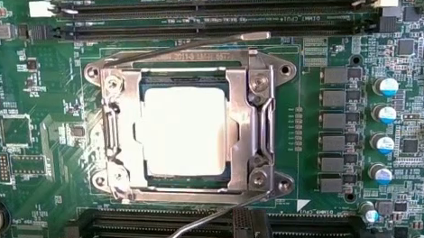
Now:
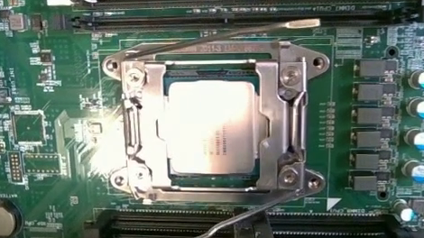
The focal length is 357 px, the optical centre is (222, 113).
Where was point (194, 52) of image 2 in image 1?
[168, 60]
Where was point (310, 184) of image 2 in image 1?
[280, 186]
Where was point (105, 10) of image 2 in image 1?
[86, 20]
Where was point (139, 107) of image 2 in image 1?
[117, 112]
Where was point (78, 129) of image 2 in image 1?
[62, 132]
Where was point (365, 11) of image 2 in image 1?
[330, 21]
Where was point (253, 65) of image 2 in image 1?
[223, 72]
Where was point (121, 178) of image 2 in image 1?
[102, 179]
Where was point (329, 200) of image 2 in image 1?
[299, 201]
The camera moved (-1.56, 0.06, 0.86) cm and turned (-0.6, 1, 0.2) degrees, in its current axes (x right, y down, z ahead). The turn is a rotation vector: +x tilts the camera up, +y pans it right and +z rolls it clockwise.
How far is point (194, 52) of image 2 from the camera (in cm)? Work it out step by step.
In image 1: (168, 60)
Lens distortion: small
Without the rotation = (168, 60) rotated by (0.6, -1, -0.2) degrees = (161, 56)
Disparity in x = 161 - 194 = -33 px
Pixels from centre = 161 - 222 = -61 px
Depth = (focal length * move right - pixels from centre * move ahead) / disparity = (357 * (-1.56) - (-61) * 0.86) / (-33) = (-556.92 - (-52.46)) / (-33) = -504.46 / (-33) = 15.3 cm
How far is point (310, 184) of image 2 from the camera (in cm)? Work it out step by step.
In image 1: (280, 186)
Lens distortion: small
Without the rotation = (280, 186) rotated by (0.6, -1, -0.2) degrees = (274, 182)
Disparity in x = 274 - 310 = -36 px
Pixels from centre = 274 - 222 = 52 px
Depth = (focal length * move right - pixels from centre * move ahead) / disparity = (357 * (-1.56) - 52 * 0.86) / (-36) = (-556.92 - 44.72) / (-36) = -601.64 / (-36) = 16.7 cm
